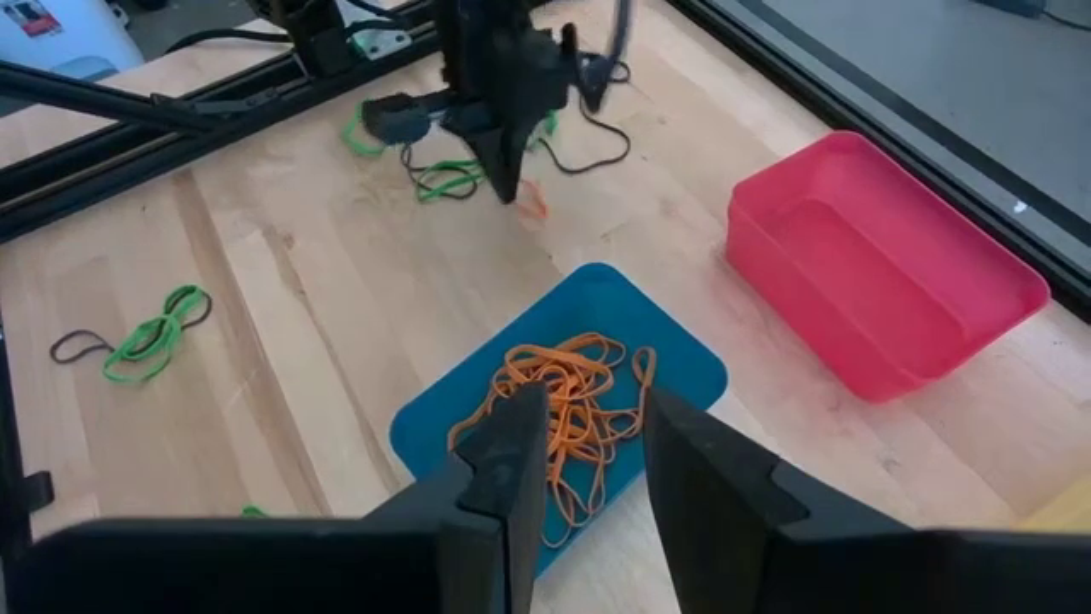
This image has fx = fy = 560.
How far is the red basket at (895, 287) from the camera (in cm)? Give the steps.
Physical size ≈ 14.0 cm
Edge pixels: (797, 334), (939, 198)
Size in pixels = √((939 - 797)² + (334 - 198)²) = 197 px
Distance = focal length · physical size / size in pixels = 560 · 14.0 / 197 = 39.8 cm
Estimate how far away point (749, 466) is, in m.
0.071
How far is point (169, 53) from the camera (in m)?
0.634
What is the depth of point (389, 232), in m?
0.489
